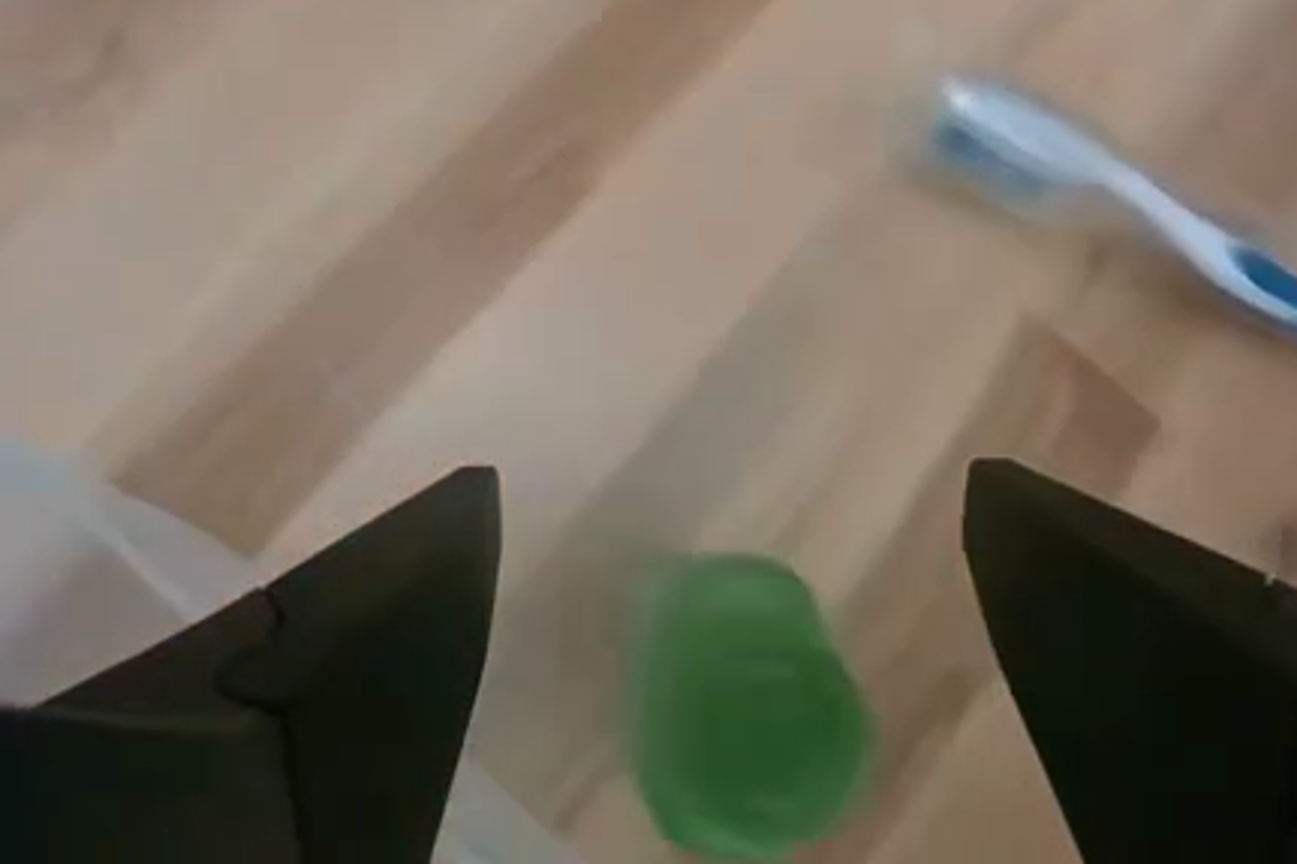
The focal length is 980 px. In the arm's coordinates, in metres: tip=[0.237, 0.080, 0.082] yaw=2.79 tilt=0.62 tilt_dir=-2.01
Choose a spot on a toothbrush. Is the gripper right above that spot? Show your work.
Toothbrush: pixel (1006, 139)
Spot straight below the gripper: (682, 544)
Offset right in the image ≈ 0.067 m
Offset up in the image ≈ 0.081 m
Image right, in the arm's axes = (cos(yaw), sin(yaw)) = (cos(2.79), sin(2.79)) = (-0.939, 0.344)
Image up, in the arm's axes = (-sin(yaw), cos(yaw)) = (-0.344, -0.939)
Move = offset right × image right + offset up × image up = 0.067 × (-0.939, 0.344) + 0.081 × (-0.344, -0.939) = (-0.091, -0.053) m
Goal = tip + move = (0.237, 0.080) + (-0.091, -0.053) = (0.146, 0.027) m
Distance to move = √((-0.091)² + (-0.053)²) = 0.105 m
Lined up (within 0.02 m)? 0.105 ≥ 0.02, so no
